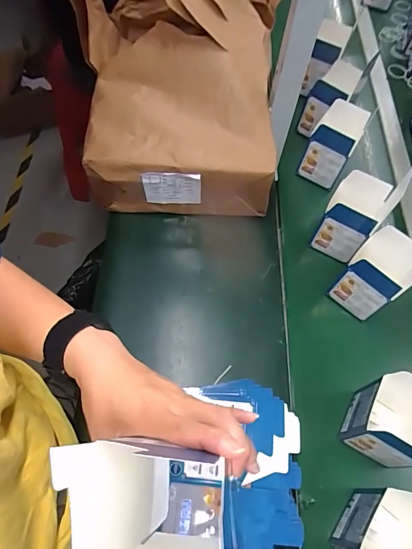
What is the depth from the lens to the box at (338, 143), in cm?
73.9
